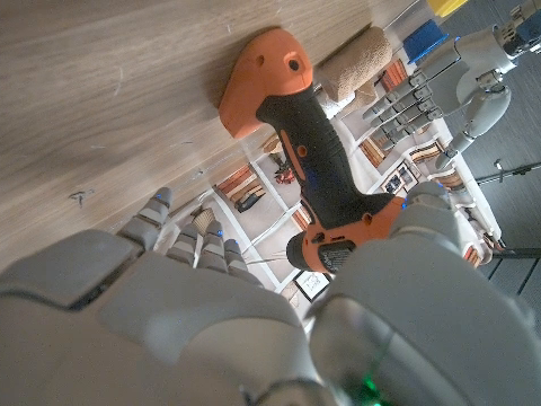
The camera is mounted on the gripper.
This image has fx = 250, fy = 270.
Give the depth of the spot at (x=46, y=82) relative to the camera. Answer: 3.7 inches.
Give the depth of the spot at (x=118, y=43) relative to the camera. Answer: 4.1 inches.
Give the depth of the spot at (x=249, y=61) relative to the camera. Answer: 6.9 inches.
